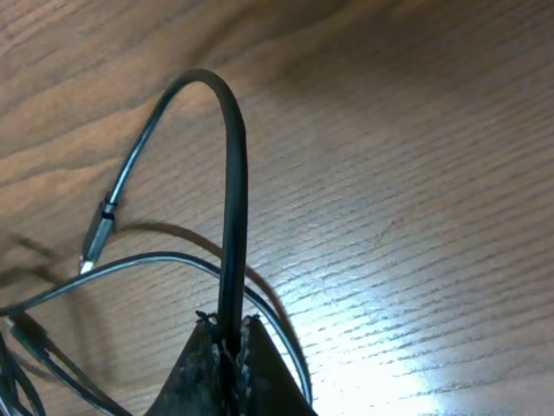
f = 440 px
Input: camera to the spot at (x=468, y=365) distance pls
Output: 0.204 m
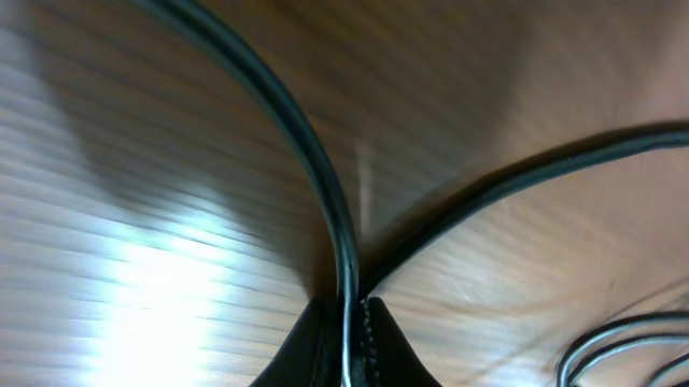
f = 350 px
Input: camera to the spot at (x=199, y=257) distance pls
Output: 0.076 m
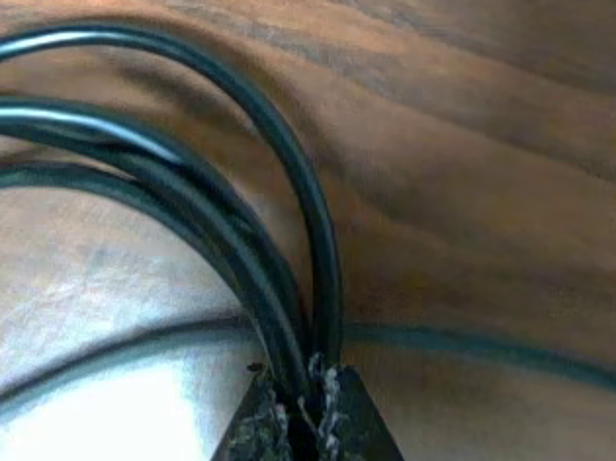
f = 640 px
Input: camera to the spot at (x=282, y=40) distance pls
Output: 0.117 m
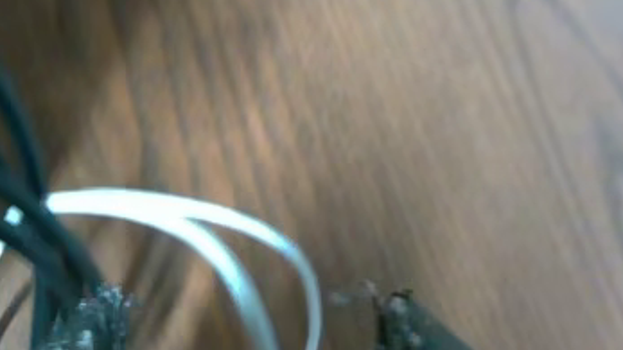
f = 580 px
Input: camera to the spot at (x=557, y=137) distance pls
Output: 0.302 m
